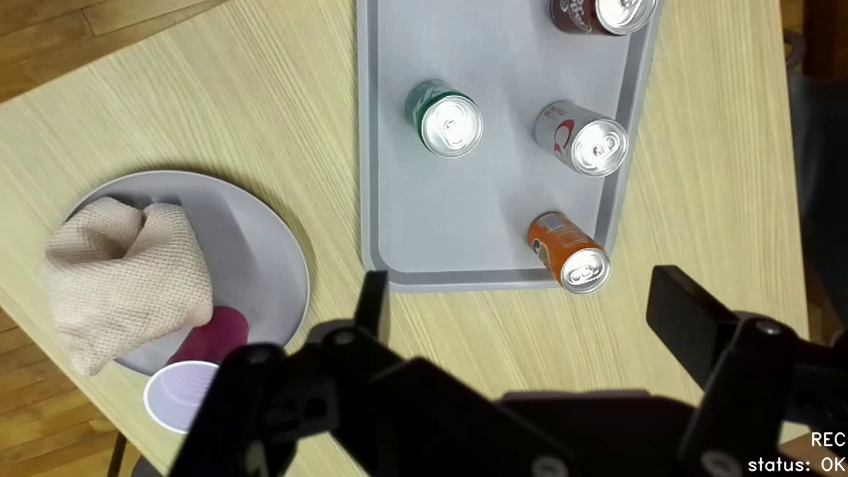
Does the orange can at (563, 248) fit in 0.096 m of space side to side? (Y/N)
Y
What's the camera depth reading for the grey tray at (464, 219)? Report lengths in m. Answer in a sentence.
Along the camera's viewing axis, the grey tray at (464, 219) is 0.565 m out.
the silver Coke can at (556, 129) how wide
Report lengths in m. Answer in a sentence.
The breadth of the silver Coke can at (556, 129) is about 0.055 m.
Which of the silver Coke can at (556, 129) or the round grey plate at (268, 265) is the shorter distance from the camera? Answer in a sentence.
In this photo, of the silver Coke can at (556, 129) and the round grey plate at (268, 265), the one closer to the camera is the silver Coke can.
